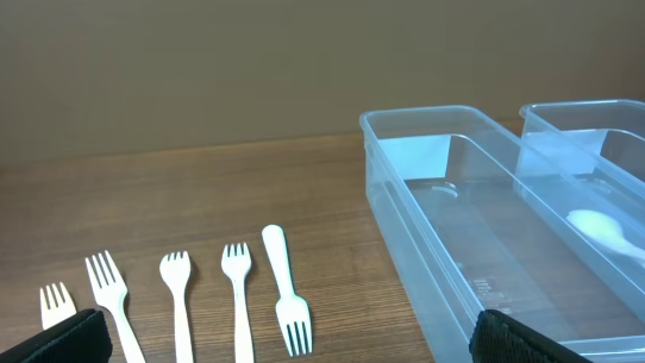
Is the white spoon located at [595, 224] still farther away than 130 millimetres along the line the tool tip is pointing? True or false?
true
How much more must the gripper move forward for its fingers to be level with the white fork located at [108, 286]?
approx. 210 millimetres
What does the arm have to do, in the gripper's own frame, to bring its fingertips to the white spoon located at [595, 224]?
right: 259 millimetres, down: 97 millimetres, forward: 212 millimetres
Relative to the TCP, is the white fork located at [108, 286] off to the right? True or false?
false
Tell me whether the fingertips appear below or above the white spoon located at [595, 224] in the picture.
below
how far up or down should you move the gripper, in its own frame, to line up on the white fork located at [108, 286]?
down: 163 millimetres
